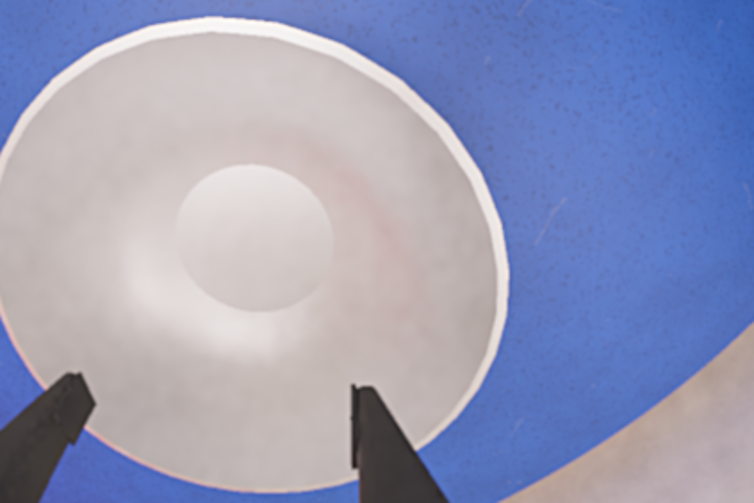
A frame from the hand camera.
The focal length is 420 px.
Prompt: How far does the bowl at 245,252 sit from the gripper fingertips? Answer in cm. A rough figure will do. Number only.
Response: 9

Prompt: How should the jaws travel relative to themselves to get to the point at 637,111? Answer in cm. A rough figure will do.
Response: right by 18 / up by 7 / forward by 10

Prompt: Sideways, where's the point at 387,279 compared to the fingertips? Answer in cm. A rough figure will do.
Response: right by 6

